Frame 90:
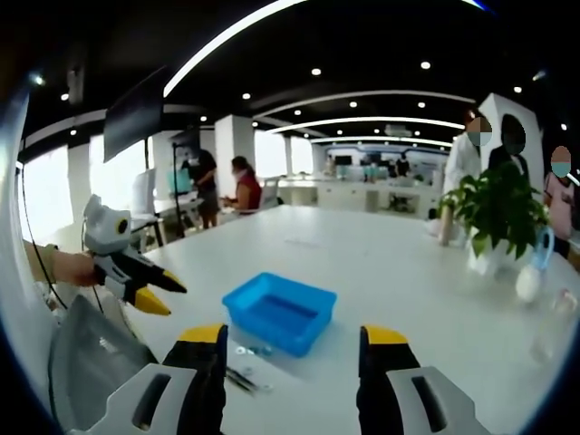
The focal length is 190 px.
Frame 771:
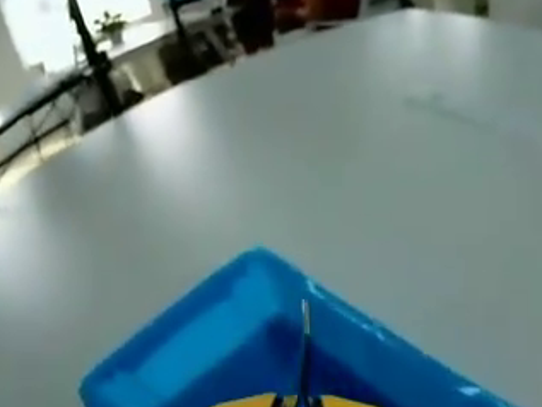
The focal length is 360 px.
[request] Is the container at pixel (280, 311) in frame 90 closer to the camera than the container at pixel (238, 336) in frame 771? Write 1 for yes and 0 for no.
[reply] 0
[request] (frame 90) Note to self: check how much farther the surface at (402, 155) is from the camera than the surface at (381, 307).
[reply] 3.93 m
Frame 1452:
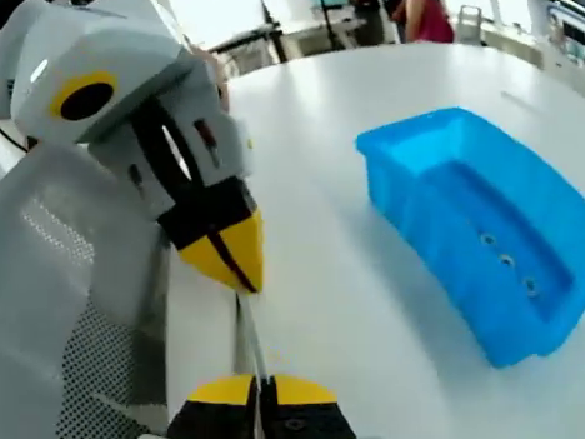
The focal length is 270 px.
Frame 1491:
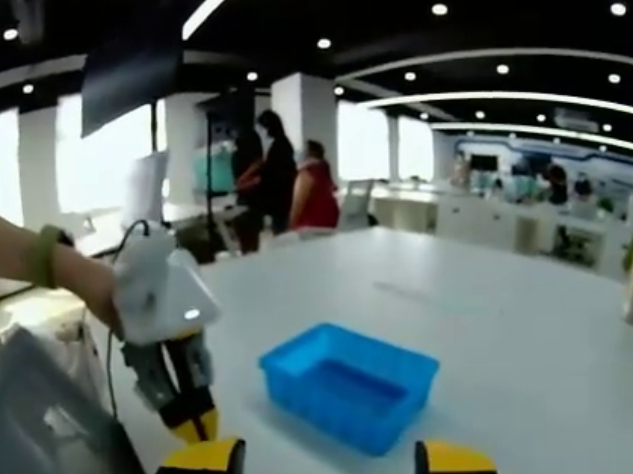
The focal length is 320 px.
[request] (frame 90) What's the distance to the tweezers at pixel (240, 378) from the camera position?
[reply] 0.21 m
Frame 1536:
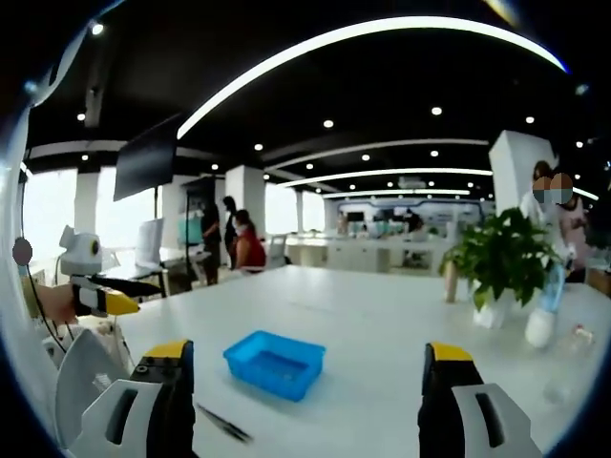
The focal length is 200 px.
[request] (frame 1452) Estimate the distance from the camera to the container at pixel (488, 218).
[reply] 0.17 m
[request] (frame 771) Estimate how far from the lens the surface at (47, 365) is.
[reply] 0.22 m
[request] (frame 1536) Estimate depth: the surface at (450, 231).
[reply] 2.60 m
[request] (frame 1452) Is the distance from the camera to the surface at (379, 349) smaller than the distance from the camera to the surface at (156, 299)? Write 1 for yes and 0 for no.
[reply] 1
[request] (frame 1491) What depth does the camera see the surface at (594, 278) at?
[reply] 0.72 m
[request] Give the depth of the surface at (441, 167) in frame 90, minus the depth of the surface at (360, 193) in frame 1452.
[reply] 3.44 m
